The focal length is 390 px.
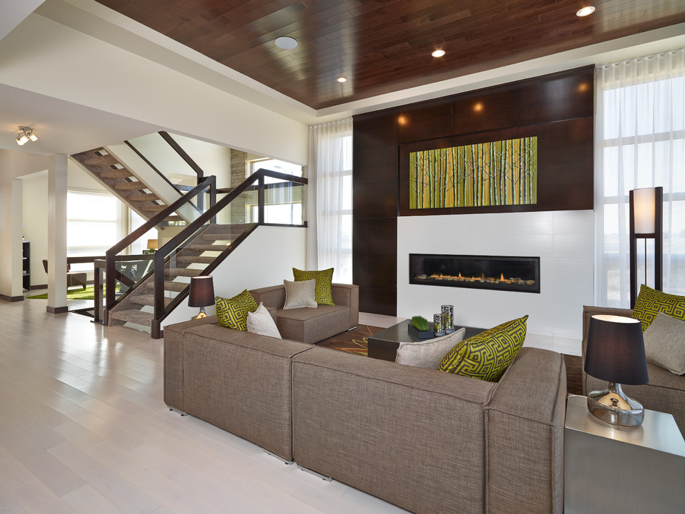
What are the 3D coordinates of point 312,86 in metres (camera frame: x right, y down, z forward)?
(-0.41, -2.32, 5.26)

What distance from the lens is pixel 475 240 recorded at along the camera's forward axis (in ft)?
17.4

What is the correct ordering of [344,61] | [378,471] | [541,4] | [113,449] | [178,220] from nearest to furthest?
[378,471] < [113,449] < [541,4] < [344,61] < [178,220]

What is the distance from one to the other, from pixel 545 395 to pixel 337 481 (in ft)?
3.54

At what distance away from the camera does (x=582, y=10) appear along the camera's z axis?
349 centimetres

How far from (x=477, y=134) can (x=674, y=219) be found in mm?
2432

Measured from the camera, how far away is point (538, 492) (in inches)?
51.8

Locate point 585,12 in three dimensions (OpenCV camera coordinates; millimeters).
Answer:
(2215, -2224, 3525)

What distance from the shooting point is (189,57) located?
424 centimetres

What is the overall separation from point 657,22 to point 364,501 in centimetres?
495

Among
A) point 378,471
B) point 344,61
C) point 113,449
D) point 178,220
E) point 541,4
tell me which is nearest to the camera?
point 378,471

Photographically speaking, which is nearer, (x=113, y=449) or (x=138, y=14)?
(x=113, y=449)

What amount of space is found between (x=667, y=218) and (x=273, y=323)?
4.42 m

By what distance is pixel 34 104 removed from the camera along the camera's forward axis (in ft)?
12.6

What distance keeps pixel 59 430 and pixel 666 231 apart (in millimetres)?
5783

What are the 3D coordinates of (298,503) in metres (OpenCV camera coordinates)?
(-0.20, 1.12, 1.76)

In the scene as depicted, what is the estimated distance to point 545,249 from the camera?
4.83 m

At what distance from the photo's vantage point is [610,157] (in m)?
4.55

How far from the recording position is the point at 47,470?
1999 mm

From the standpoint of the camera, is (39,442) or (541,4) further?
(541,4)

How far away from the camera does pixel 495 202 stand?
519cm

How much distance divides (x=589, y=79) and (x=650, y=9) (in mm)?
1059

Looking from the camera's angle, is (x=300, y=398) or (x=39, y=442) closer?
(x=300, y=398)
